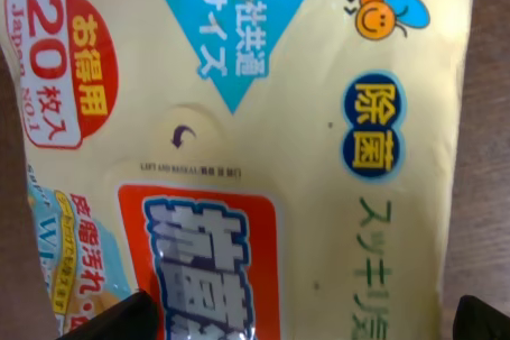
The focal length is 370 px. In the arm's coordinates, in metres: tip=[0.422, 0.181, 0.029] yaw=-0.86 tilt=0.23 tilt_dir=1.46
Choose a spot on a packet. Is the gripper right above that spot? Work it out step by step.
Packet: at (238, 102)
Going straight down, the gripper lands at: (303, 312)
Gap right in the image: about -0.012 m
Gap up in the image: about 0.054 m
Image right, in the arm's axes = (cos(yaw), sin(yaw)) = (cos(-0.86), sin(-0.86)) = (0.652, -0.758)
Image up, in the arm's axes = (-sin(yaw), cos(yaw)) = (0.758, 0.652)
Move = gap right * image right + gap up * image up = -0.012 * (0.652, -0.758) + 0.054 * (0.758, 0.652) = (0.033, 0.044) m
Target = tip + move = (0.422, 0.181) + (0.033, 0.044) = (0.455, 0.225) m
Length of the move = sqrt(0.033^2 + 0.044^2) = 0.055 m
Lined up (within 0.02 m)? 0.055 >= 0.02, so no
